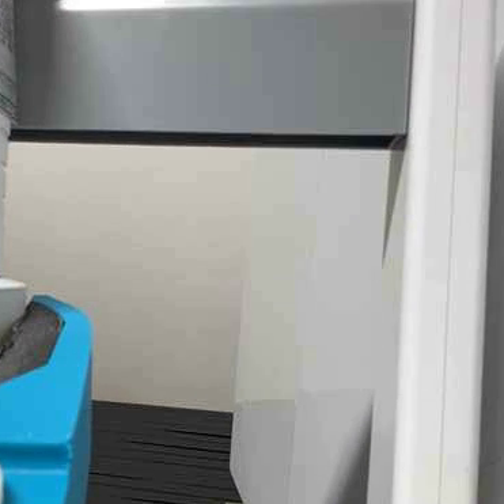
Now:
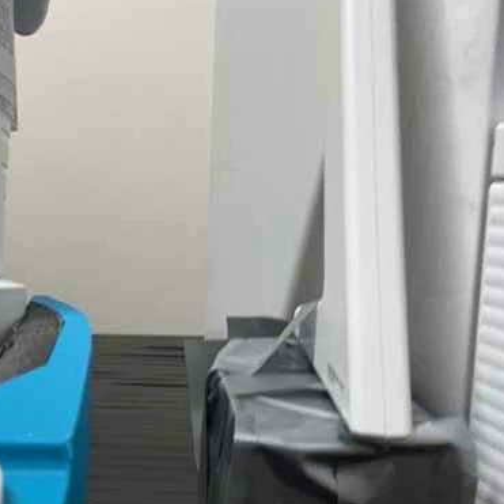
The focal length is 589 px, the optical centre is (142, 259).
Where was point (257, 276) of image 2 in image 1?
[286, 472]
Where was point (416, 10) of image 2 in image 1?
out of view
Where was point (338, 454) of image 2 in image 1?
out of view
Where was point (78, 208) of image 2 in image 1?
[111, 244]
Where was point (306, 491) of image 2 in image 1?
out of view
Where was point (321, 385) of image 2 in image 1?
out of view
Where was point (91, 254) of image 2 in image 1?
[124, 294]
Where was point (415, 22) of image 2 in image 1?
out of view
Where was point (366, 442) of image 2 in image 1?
out of view
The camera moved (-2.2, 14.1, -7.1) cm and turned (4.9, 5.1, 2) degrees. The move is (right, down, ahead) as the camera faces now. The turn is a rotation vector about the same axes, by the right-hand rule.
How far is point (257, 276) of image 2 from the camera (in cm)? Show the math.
Match in image 1: (286, 472)
Lens distortion: small
With the camera's turn undone = (286, 472) rotated by (-4.9, -5.1, -2) degrees = (244, 522)
Disparity in y = 522 - 276 = 246 px
Pixels from centre = 522 - 259 = 263 px
Depth = (focal length * move down - pixels from centre * move ahead) / disparity = (589 * 14.1 - 263 * (-7.1)) / 246 = (8304.9 - (-1867.3)) / 246 = 10172.2 / 246 = 41.4 cm
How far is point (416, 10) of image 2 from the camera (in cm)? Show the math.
Match in image 1: out of view, so can't triangulate
Depth by eye ~ 26.3 cm
